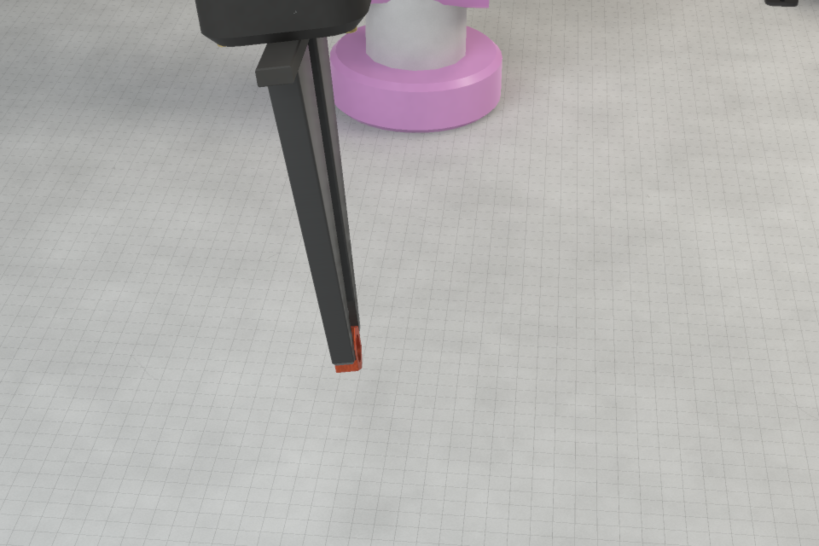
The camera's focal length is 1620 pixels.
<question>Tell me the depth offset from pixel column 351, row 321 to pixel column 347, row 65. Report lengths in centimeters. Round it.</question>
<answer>45</answer>
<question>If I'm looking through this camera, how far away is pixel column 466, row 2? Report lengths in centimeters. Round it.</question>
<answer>102</answer>
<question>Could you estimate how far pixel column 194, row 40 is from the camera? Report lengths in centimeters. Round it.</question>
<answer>117</answer>
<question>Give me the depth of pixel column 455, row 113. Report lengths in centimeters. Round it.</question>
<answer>104</answer>
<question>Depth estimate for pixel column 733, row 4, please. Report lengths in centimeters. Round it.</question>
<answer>124</answer>
